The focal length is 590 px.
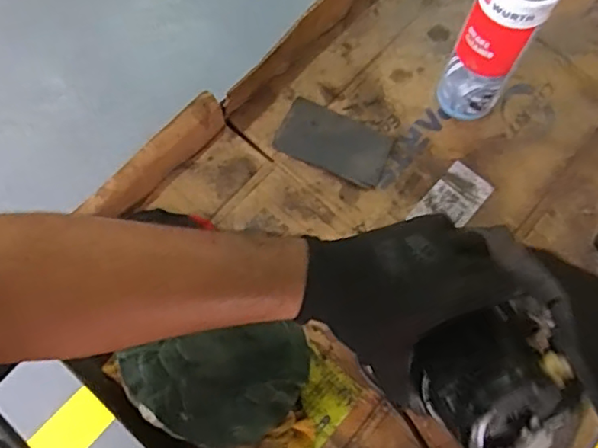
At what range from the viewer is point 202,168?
624 mm

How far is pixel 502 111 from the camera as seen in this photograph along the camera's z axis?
67.9cm

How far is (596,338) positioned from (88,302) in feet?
0.887

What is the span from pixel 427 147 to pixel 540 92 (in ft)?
0.518

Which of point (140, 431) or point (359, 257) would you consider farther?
point (140, 431)

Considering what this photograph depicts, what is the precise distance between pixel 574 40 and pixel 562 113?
11.8 centimetres

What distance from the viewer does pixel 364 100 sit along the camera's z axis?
67.7cm

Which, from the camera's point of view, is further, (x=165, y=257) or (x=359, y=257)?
(x=359, y=257)

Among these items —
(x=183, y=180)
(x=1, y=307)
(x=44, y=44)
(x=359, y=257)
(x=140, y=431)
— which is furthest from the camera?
(x=44, y=44)

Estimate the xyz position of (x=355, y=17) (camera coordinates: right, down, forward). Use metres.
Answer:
(0.066, -0.246, 0.707)

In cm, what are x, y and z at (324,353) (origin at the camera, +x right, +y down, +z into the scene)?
(2.4, 12.4, 56.7)

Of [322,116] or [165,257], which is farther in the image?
[322,116]

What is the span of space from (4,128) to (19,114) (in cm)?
6.1

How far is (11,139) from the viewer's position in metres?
1.696

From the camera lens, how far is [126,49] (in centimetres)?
186.5

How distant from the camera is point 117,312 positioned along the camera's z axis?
1.165 ft

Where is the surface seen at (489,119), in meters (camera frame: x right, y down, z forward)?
(0.214, -0.118, 0.676)

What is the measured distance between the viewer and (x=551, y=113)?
2.248 feet

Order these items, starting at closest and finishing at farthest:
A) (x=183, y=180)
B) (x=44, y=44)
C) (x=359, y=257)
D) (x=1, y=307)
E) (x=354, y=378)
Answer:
(x=1, y=307)
(x=359, y=257)
(x=354, y=378)
(x=183, y=180)
(x=44, y=44)

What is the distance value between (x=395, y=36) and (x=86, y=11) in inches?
54.84

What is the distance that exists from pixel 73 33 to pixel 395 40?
140.8 cm

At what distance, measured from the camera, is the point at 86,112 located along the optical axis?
168.3 centimetres

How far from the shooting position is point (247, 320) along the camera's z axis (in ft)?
1.316
